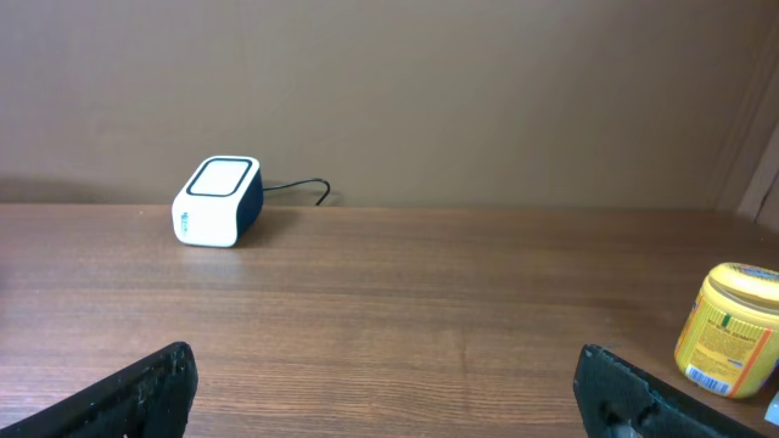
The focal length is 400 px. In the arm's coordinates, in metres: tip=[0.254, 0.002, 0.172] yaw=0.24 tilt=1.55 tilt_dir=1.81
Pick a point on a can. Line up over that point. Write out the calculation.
Can: at (726, 354)
Going straight down, the gripper lands: below the picture
Error right in the picture ≈ 0.259 m
Error up in the picture ≈ 0.154 m
Picture right, in the arm's axes = (cos(yaw), sin(yaw)) = (cos(0.24), sin(0.24)) = (0.971, 0.238)
Picture up, in the arm's axes = (-sin(yaw), cos(yaw)) = (-0.238, 0.971)
Move = error right × picture right + error up × picture up = 0.259 × (0.971, 0.238) + 0.154 × (-0.238, 0.971) = (0.215, 0.211) m
New position = tip + move = (0.254, 0.002) + (0.215, 0.211) = (0.469, 0.213) m
Distance to move = √(0.215² + 0.211²) = 0.301 m
Lined up before the move (within 0.02 m)? 0.301 ≥ 0.02, so no
